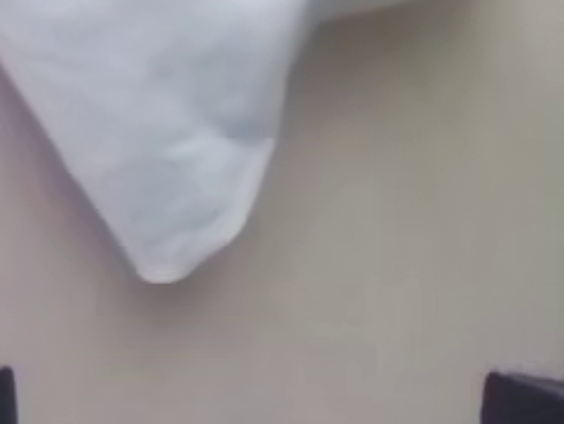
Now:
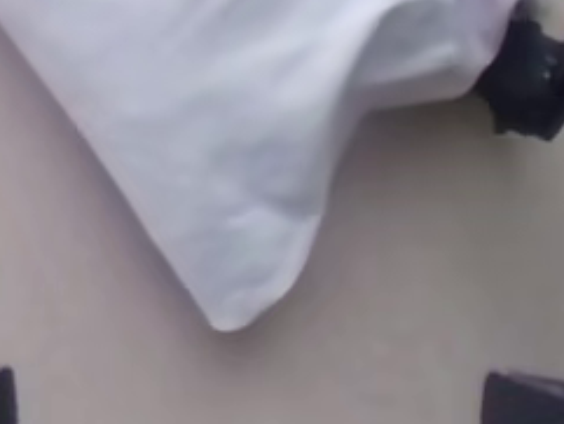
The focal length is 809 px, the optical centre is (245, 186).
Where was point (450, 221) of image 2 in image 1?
[399, 147]
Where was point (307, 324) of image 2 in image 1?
[247, 267]
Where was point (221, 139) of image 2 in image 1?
[164, 47]
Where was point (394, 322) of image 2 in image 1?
[340, 261]
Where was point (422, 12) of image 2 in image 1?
out of view
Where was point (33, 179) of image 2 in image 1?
out of view
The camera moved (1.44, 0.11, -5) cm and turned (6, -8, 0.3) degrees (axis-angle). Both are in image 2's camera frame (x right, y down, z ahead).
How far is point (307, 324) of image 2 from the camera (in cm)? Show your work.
Match in image 1: (247, 267)
Lens distortion: small
Corrected for the turn = (247, 267) rotated by (-6, 8, -0.3) degrees = (362, 355)
Parallax in x = 362 - 307 = 55 px
Pixels from centre = 362 - 245 = 117 px
Depth = (focal length * move right - pixels from centre * move ahead) / parallax = (809 * 1.44 - 117 * (-5)) / 55 = (1164.96 - (-585)) / 55 = 1749.96 / 55 = 31.8 cm
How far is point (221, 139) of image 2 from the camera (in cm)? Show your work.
Match in image 1: (164, 47)
Lens distortion: small
Corrected for the turn = (164, 47) rotated by (-6, 8, -0.3) degrees = (277, 134)
Parallax in x = 277 - 221 = 56 px
Pixels from centre = 277 - 245 = 32 px
Depth = (focal length * move right - pixels from centre * move ahead) / parallax = (809 * 1.44 - 32 * (-5)) / 56 = (1164.96 - (-160)) / 56 = 1324.96 / 56 = 23.7 cm
